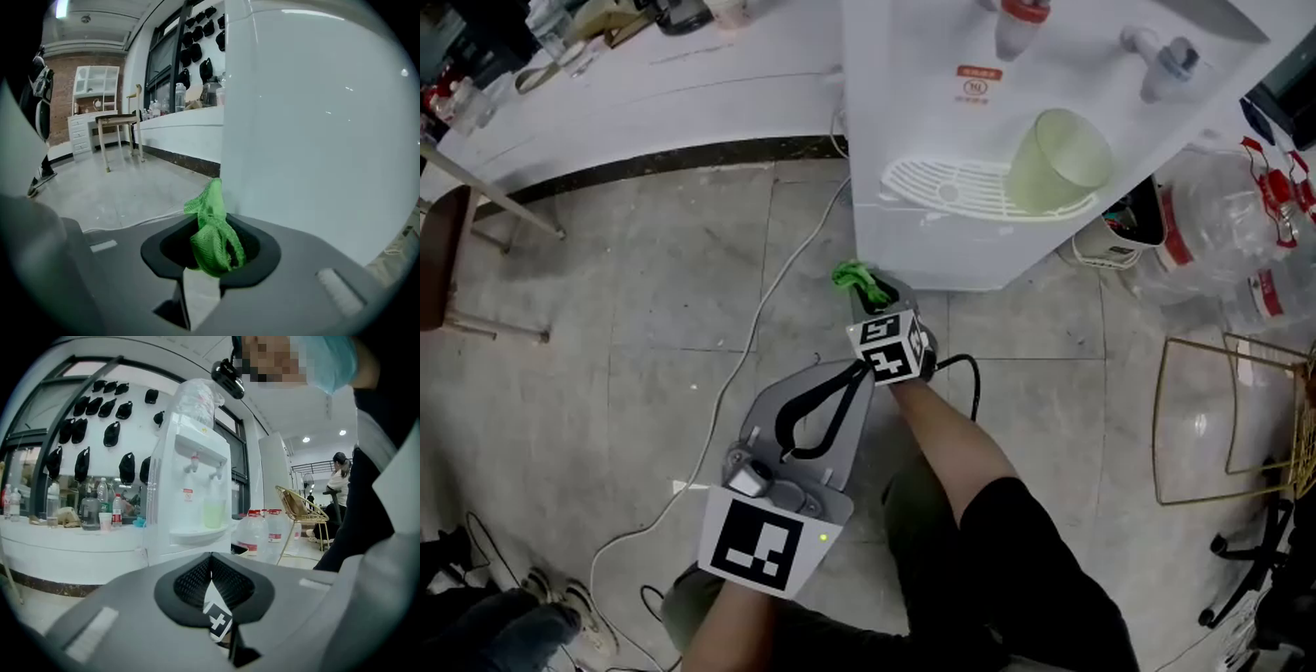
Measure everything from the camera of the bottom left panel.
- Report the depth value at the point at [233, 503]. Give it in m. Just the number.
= 1.644
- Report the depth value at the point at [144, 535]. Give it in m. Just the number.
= 0.501
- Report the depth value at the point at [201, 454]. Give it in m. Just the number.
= 0.336
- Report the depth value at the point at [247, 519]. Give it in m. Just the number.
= 0.794
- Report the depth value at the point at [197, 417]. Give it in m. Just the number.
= 0.362
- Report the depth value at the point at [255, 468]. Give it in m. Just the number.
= 1.622
